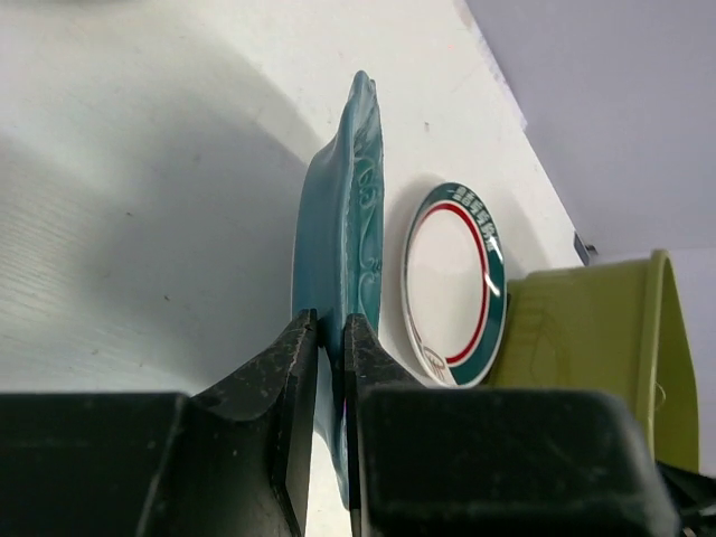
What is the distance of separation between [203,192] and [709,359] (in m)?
0.86

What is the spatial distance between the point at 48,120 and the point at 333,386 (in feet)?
0.59

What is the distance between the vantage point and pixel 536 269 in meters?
0.64

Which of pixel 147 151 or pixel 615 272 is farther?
pixel 615 272

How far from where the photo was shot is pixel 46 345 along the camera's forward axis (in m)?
0.19

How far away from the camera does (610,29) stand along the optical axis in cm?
51.6

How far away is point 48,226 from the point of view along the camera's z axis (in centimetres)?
19.5

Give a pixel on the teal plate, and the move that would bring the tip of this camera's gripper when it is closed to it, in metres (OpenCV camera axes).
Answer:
(341, 224), offset (0.003, -0.031, -0.017)

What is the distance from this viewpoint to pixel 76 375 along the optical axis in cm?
20.0

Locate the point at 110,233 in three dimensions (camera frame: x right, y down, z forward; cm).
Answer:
(-11.8, -1.9, 21.4)

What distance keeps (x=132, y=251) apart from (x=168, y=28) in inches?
4.96

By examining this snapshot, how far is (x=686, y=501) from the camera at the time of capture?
1.549 ft

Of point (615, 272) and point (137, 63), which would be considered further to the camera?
point (615, 272)

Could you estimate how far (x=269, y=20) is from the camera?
29.3cm

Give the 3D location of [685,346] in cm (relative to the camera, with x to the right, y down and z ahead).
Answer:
(45.7, 10.0, 59.1)

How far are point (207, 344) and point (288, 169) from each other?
0.419ft

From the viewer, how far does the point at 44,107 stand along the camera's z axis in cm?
19.6

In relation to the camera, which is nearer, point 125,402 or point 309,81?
point 125,402
